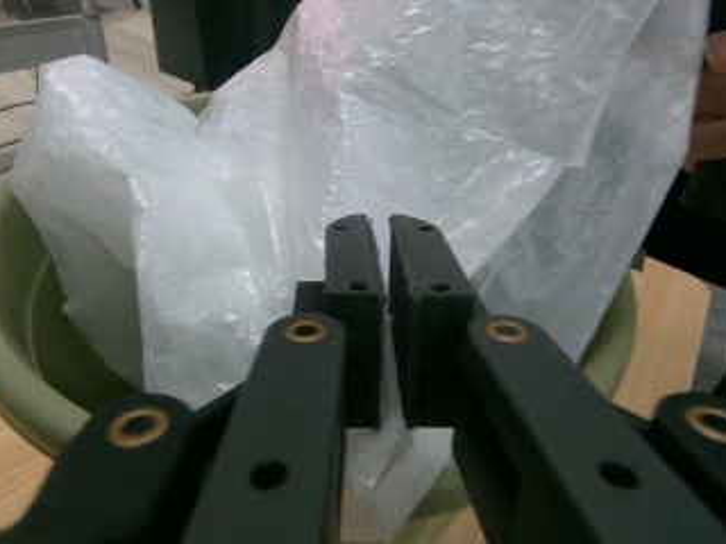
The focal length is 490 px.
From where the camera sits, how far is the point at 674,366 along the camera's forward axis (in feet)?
1.351

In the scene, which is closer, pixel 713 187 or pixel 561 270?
pixel 561 270

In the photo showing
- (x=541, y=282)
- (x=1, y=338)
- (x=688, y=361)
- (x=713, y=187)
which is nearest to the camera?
(x=1, y=338)

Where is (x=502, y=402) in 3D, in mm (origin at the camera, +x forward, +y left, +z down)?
(62, -17, 16)

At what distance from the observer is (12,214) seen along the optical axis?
0.535 feet

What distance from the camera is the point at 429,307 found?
0.080 meters

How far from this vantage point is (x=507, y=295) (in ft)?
0.478

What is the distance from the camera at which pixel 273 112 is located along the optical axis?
170mm

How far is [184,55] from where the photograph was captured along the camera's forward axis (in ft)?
6.169

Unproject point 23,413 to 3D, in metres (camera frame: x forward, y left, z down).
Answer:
(0.102, 0.072, 0.030)

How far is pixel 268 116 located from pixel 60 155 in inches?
2.70

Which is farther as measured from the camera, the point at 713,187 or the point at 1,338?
the point at 713,187

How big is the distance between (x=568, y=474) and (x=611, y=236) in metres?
0.113

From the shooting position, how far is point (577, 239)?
0.147m

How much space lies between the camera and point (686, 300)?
48.2 cm

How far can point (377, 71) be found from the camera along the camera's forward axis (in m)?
0.158

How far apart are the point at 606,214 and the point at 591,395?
10.2 cm

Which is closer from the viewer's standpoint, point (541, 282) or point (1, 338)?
point (1, 338)

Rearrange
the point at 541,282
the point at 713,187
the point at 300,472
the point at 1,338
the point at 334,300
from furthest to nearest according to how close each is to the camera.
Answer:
the point at 713,187 → the point at 541,282 → the point at 1,338 → the point at 334,300 → the point at 300,472

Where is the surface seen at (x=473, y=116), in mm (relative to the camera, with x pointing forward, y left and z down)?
(154, -34, -49)

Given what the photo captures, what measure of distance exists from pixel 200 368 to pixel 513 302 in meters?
0.090

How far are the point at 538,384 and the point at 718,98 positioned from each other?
0.178m

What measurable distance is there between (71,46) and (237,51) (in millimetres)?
608
